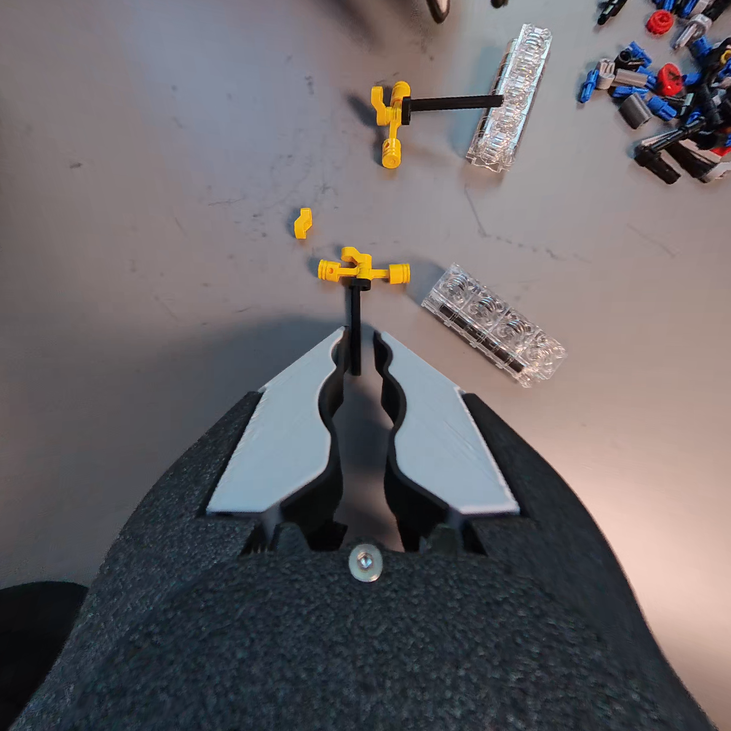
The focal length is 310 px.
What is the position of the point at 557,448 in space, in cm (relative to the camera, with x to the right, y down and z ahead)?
(9.3, 4.0, 14.8)

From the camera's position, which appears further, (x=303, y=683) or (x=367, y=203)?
(x=367, y=203)

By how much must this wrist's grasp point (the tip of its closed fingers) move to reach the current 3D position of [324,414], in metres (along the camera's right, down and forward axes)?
(-0.012, 0.029, -0.062)

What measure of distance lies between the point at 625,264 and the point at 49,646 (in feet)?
1.02

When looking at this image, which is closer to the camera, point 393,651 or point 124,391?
point 393,651

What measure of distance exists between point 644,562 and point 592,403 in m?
0.07

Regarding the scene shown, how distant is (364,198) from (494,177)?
0.233 ft

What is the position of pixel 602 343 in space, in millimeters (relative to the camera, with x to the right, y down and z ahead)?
(120, -11, 154)

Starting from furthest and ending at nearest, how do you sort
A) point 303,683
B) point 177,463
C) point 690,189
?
point 690,189
point 177,463
point 303,683

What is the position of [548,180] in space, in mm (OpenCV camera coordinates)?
(98, -99, 165)

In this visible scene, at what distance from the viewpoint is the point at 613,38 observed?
0.17 meters

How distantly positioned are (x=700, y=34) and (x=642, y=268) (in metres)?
0.14

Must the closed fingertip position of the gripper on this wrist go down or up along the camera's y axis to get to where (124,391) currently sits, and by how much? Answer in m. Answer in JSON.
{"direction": "down", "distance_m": 0.027}

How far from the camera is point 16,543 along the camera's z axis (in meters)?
0.14

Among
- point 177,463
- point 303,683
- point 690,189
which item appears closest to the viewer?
point 303,683

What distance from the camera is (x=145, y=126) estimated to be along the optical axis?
168mm

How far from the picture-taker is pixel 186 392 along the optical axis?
0.497 ft

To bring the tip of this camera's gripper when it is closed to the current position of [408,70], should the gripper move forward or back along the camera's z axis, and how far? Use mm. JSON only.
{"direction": "forward", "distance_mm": 20}

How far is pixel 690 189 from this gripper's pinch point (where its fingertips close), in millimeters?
192

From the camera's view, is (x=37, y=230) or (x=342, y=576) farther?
(x=37, y=230)

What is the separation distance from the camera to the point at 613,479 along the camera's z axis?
0.481 ft

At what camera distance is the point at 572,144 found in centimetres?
16.7

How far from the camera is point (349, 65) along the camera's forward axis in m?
0.17

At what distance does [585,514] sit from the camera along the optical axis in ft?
0.21

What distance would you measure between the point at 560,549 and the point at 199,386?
0.15m

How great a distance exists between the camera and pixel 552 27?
175 millimetres

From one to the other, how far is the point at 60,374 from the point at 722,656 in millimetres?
335
